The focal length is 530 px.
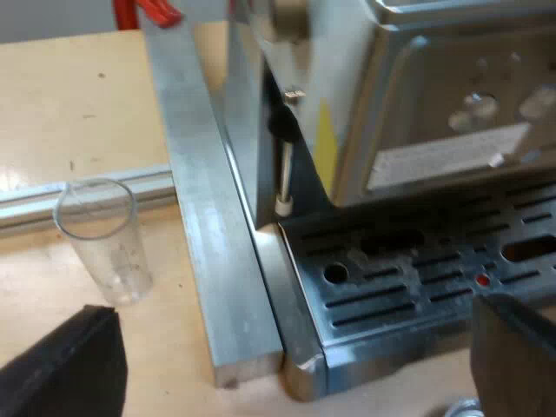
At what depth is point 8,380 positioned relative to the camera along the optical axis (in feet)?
0.275

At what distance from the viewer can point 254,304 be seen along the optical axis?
0.399 m

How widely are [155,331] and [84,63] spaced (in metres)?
0.352

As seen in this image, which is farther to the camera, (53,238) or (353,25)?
(53,238)

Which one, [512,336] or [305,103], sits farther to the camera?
[305,103]

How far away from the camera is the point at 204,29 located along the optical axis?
65.6 cm

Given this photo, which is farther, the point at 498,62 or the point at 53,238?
the point at 53,238

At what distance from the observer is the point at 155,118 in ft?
1.885

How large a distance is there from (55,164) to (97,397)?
0.477 m

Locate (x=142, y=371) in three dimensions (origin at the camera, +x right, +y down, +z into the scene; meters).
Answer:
(-0.112, 0.118, 0.417)

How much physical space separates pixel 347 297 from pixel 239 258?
0.091 metres

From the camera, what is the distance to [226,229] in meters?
0.437

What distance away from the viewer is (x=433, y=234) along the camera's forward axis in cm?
43.9

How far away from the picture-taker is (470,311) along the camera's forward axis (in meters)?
0.402

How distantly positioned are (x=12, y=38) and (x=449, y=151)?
0.799m

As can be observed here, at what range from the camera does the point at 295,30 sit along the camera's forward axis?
8.76 inches

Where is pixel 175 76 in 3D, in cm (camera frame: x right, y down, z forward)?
(-11.2, -15.0, 54.2)
